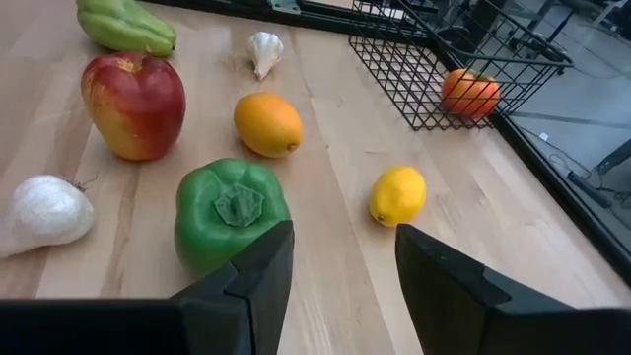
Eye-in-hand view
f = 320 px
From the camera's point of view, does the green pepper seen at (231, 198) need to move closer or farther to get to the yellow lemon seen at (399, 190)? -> farther
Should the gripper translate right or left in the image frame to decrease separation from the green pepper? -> left
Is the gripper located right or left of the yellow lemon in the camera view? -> left
